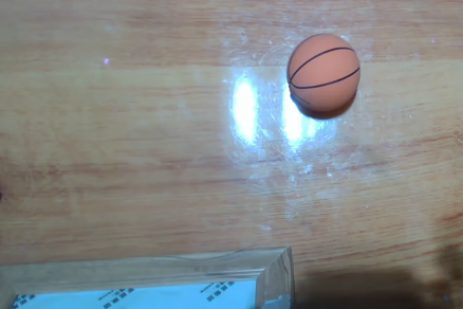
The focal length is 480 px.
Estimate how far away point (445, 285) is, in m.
0.42
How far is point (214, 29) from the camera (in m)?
0.42
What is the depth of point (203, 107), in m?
0.42
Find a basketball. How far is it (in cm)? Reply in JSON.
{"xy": [325, 69], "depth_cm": 36.5}
